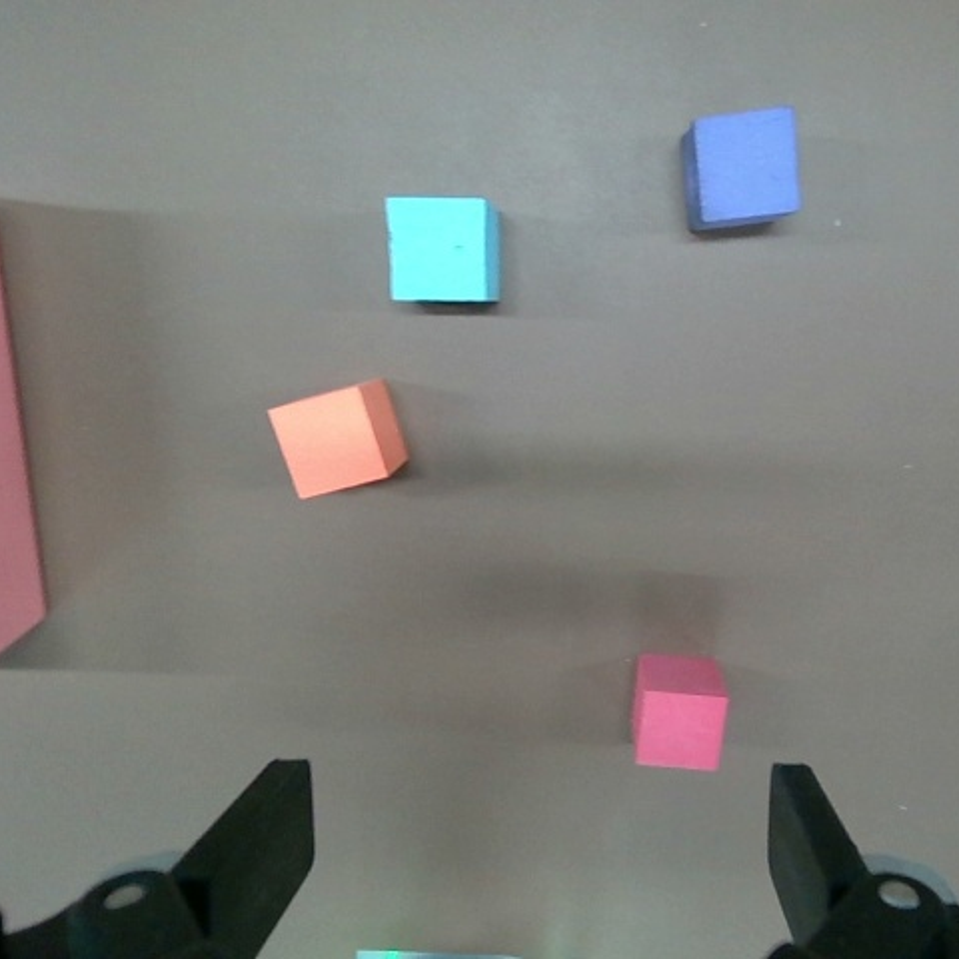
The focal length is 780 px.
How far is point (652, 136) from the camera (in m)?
0.501
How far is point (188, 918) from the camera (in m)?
0.100
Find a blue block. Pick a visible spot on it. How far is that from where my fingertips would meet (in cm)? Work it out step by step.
Where the fingertips would meet: pixel (545, 781), depth ≈ 16.4 cm
Blue block: pixel (740, 158), depth ≈ 44.8 cm
Ahead = object depth - fingertip depth = 44.8 - 16.4 = 28.4 cm
Right of the fingertips ≈ 9.5 cm
Down from the fingertips ≈ -25.4 cm
Straight-line distance = √(ahead² + right² + down²) = √(28.4² + 9.5² + (-25.4)²) = 39.3 cm
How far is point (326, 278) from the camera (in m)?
0.519
